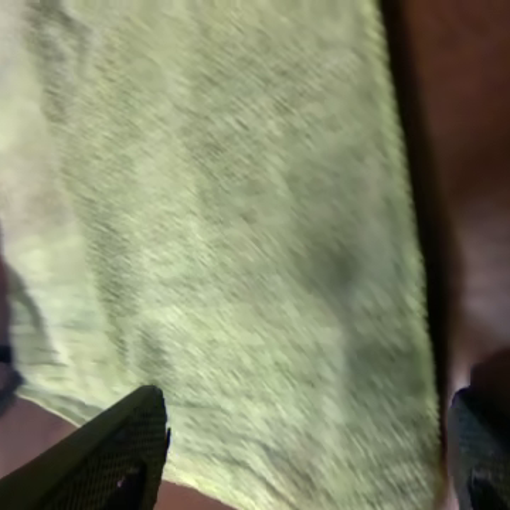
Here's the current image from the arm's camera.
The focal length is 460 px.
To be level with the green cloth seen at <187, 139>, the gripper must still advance 6.0 cm.
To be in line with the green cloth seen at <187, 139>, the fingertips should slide 3.4 cm to the left.
